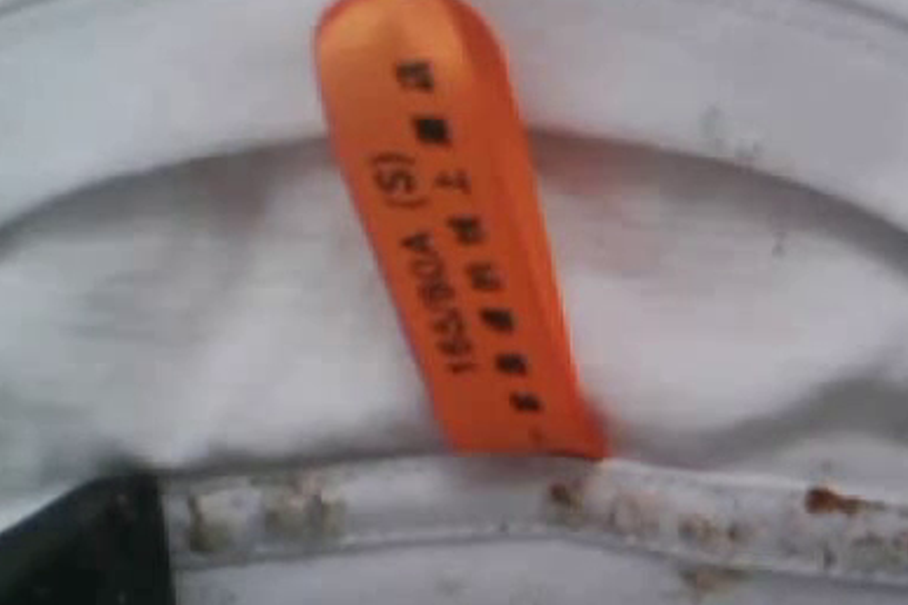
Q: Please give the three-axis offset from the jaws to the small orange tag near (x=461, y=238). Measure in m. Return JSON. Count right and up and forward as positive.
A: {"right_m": -0.01, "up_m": 0.04, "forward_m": -0.01}
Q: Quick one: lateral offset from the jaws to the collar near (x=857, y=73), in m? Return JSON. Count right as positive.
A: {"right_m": 0.02}
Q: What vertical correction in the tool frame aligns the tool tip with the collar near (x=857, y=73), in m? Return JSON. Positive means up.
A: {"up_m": 0.05}
